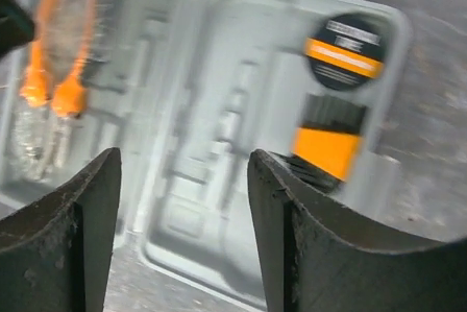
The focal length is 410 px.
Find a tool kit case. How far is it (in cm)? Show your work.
Location: (226, 71)
Endpoints: (6, 93), (398, 173)
Size in the image = √((398 - 6)² + (173 - 93)²) = 400 px
Real size ≈ 27.8 cm
Distance = focal length × real size / size in the image = 410 × 27.8 / 400 = 28.5 cm
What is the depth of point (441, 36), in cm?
24.0
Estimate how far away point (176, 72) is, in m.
0.265
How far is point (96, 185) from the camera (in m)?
0.107
